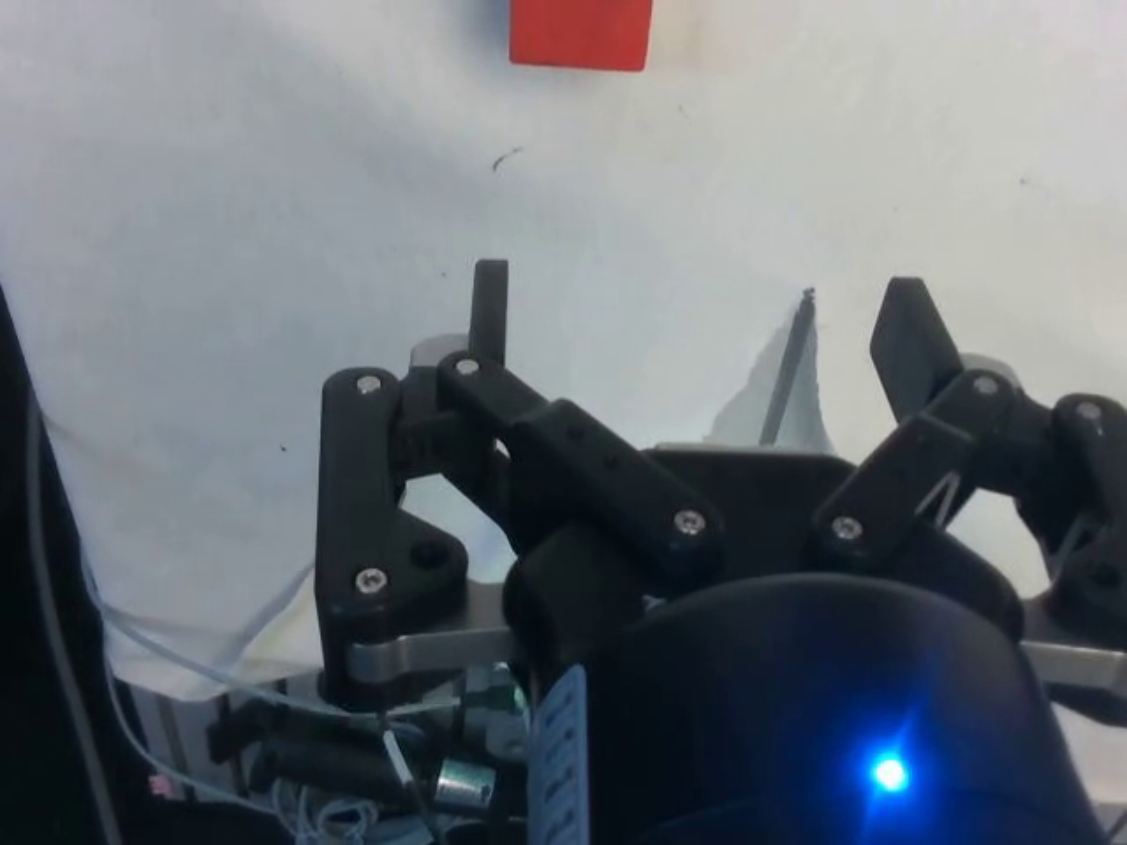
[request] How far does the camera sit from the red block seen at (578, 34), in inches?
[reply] ~14.9 inches
